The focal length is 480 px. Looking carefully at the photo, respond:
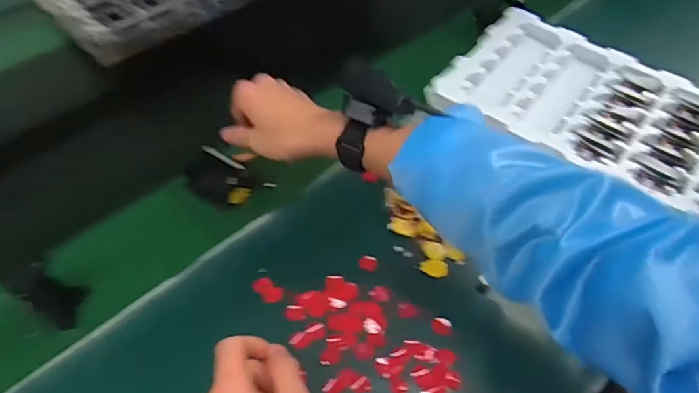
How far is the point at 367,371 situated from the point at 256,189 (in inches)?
10.05

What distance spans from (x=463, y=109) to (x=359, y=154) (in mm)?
100

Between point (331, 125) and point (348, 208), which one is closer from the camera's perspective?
point (331, 125)

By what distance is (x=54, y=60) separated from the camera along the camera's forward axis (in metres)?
0.739

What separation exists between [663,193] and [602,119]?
0.435 feet

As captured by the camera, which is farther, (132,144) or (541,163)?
(132,144)

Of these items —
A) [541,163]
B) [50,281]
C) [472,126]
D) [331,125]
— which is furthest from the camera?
[50,281]

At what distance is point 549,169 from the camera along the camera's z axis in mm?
347

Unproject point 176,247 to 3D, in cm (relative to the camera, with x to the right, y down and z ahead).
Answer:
(-18.6, 5.5, 53.4)

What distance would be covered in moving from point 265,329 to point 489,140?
0.272m

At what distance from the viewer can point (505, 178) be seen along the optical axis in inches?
13.70

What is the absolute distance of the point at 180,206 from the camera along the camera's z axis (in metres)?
0.567

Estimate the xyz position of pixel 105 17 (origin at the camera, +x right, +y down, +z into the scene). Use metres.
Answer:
(-0.347, -0.256, 0.729)

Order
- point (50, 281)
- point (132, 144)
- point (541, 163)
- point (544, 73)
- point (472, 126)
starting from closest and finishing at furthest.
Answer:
point (541, 163)
point (472, 126)
point (50, 281)
point (544, 73)
point (132, 144)

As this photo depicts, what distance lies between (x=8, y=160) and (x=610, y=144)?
2.578 feet

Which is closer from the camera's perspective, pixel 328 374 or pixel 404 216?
pixel 328 374

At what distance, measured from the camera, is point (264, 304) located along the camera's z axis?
1.562ft

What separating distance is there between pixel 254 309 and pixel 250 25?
0.628 m

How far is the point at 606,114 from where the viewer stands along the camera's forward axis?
62.9 centimetres

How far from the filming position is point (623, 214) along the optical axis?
31.4cm

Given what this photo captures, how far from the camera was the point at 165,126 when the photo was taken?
78.7 cm

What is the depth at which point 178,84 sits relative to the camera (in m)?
0.780

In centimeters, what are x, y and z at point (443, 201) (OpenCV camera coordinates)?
(7.6, 0.4, 38.5)
